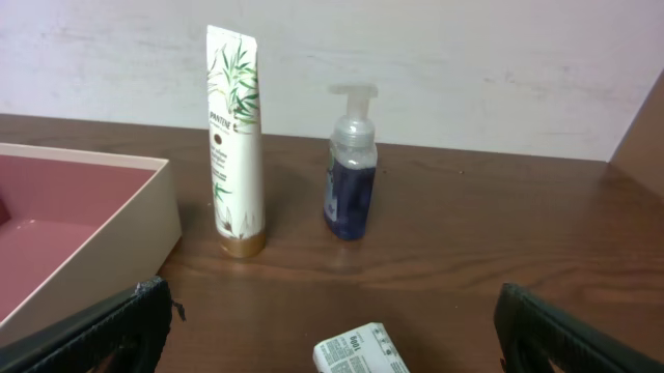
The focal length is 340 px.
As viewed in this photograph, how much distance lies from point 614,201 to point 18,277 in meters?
0.750

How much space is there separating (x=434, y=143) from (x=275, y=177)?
307 millimetres

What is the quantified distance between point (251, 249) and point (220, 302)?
0.062m

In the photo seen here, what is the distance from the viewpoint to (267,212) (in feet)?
1.349

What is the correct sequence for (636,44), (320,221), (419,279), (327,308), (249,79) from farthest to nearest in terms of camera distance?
(636,44) → (320,221) → (419,279) → (327,308) → (249,79)

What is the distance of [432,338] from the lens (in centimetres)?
28.1

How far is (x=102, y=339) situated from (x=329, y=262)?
286 millimetres

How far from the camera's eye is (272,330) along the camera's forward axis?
0.275 m

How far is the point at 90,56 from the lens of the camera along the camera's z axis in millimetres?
540

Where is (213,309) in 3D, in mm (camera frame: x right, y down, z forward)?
(-99, 107, 288)

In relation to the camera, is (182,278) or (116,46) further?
(116,46)

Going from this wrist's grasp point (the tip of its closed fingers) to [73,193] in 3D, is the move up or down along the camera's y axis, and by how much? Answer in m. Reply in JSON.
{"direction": "up", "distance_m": 0.026}

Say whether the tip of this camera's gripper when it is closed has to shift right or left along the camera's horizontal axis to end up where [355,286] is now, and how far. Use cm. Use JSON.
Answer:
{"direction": "right", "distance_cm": 2.6}

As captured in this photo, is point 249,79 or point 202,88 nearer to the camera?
point 249,79

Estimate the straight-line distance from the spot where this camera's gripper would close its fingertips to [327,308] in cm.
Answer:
21.7

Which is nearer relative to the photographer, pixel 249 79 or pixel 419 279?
pixel 249 79

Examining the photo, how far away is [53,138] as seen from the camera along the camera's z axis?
53.0cm

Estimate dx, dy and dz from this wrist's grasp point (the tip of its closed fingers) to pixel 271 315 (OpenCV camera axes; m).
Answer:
(-0.049, 0.077, 0.193)

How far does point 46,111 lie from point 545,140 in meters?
0.900

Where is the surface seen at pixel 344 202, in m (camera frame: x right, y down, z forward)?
(0.017, 0.019, 0.360)

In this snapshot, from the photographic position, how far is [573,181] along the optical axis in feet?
1.826

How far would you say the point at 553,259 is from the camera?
1.251 ft

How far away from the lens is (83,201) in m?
0.344

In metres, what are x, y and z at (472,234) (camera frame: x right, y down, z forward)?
(0.175, 0.061, 0.409)

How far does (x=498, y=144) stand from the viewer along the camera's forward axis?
0.618m

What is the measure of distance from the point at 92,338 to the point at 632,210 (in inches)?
25.70

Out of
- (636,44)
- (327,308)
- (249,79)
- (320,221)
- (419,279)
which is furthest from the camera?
(636,44)
